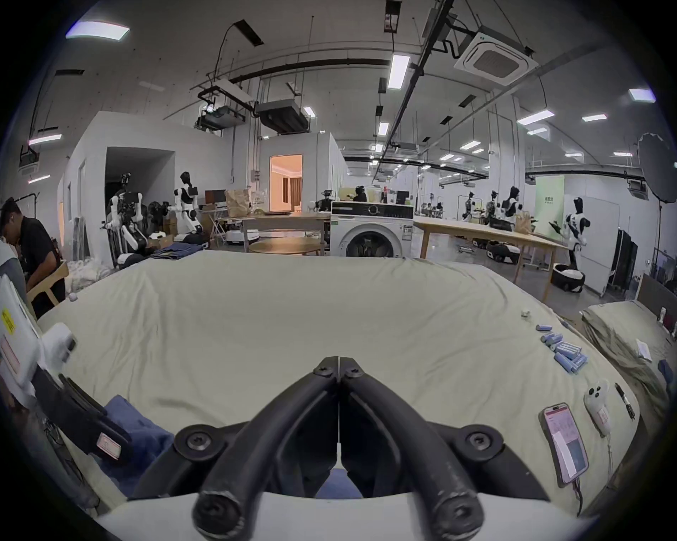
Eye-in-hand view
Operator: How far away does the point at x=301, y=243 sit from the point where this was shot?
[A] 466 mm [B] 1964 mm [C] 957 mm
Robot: B
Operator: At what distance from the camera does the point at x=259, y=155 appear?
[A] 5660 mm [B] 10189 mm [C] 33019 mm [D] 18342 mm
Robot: A
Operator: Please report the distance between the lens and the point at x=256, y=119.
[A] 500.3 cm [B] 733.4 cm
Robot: A
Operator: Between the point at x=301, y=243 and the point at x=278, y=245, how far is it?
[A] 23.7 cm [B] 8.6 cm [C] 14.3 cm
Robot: A
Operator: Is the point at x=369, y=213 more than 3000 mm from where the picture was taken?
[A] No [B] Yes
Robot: A
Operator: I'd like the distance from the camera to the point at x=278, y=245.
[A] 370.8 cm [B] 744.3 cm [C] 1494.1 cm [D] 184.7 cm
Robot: D
